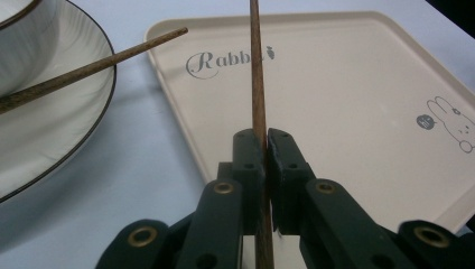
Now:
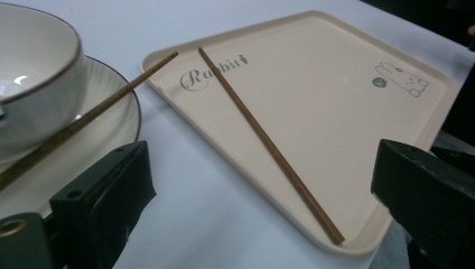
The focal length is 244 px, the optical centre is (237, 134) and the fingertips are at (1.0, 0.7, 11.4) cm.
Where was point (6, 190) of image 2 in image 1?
out of view
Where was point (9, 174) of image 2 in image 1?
out of view
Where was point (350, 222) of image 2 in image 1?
out of view
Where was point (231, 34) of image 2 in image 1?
[266, 18]
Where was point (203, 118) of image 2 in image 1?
[195, 114]
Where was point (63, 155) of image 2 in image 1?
[17, 119]
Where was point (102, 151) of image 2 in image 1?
[61, 128]
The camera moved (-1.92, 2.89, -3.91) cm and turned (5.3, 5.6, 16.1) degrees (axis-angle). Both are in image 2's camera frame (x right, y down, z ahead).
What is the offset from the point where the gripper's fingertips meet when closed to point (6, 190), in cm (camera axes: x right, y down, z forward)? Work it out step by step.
Same point in image 1: out of view, so can't triangulate
Estimated depth ≈ 14.7 cm
Right of the camera ≈ -14.1 cm
Down from the camera ≈ 3.4 cm
Offset = (right, down, depth) − fingertips = (-14.1, 3.4, 14.7) − (1.0, 0.7, 11.4) = (-15.1, 2.7, 3.3) cm
Between the fingers? no
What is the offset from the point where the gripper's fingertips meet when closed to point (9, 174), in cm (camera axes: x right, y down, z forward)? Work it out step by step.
Same point in image 1: out of view, so can't triangulate
Estimated depth ≈ 12.1 cm
Right of the camera = (x − centre x) × depth ÷ focal length = (9 − 237) × 12.1 ÷ 244 = -11.3 cm
Down from the camera = (y − centre y) × depth ÷ focal length = (174 − 134) × 12.1 ÷ 244 = 2.0 cm
Offset = (right, down, depth) − fingertips = (-11.3, 2.0, 12.1) − (1.0, 0.7, 11.4) = (-12.3, 1.3, 0.7) cm
Between the fingers? no
